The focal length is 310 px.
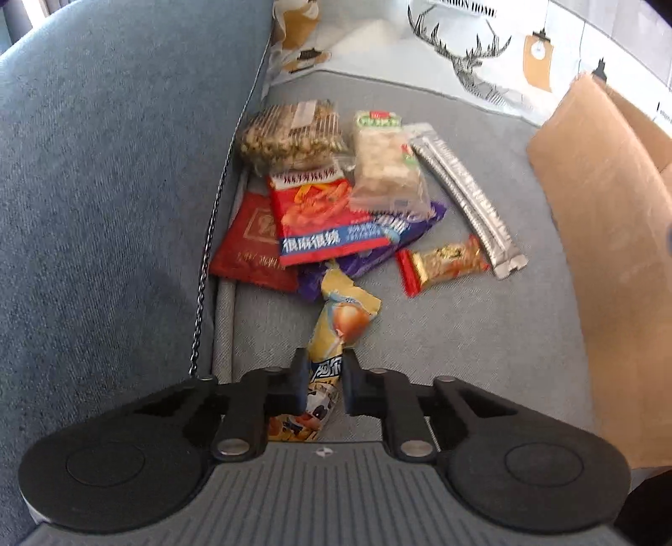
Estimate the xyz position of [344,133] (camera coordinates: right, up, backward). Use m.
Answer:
(0.013, 0.111, -0.215)

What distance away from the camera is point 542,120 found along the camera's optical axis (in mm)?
316

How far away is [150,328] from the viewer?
0.10 metres

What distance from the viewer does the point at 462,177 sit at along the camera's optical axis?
24.5 cm

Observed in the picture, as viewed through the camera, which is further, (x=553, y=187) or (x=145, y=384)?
(x=553, y=187)

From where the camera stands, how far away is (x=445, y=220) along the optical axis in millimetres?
231

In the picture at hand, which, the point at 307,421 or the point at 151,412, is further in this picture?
the point at 307,421

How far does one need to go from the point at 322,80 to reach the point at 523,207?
0.24 m

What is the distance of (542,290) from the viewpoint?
0.707 feet

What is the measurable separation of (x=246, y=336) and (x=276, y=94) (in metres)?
0.26

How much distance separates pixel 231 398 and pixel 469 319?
0.17 metres

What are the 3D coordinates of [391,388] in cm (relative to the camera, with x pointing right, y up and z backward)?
(2.0, -3.3, -9.0)

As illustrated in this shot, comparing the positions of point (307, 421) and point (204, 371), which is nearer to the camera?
point (307, 421)

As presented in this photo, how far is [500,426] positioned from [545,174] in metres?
0.31

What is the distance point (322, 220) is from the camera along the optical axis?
7.57 inches

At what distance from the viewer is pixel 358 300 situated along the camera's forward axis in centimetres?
16.0

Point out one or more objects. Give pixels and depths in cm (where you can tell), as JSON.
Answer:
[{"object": "small red-gold bar", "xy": [445, 265], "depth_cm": 20.2}, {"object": "nut bar", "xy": [294, 135], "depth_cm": 20.8}, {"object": "yellow snack packet", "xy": [342, 324], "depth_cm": 15.0}, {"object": "clear candy bag", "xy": [387, 164]}, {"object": "dark red packet", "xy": [252, 244], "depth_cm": 19.3}, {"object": "purple wrapper", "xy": [379, 253], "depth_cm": 20.0}]

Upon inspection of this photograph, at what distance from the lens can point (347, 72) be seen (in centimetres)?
29.2
